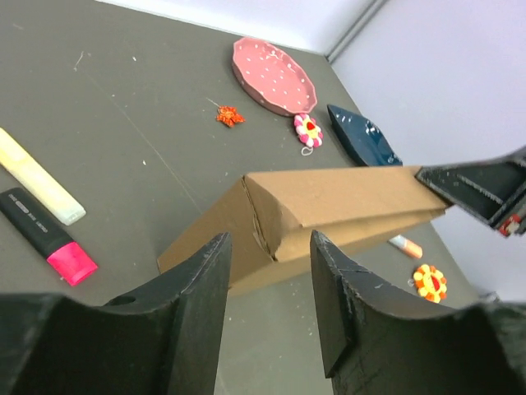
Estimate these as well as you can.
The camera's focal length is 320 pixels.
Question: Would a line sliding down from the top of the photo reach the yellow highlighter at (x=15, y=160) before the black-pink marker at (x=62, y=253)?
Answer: yes

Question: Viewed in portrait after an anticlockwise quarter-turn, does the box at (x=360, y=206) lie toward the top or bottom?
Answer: top

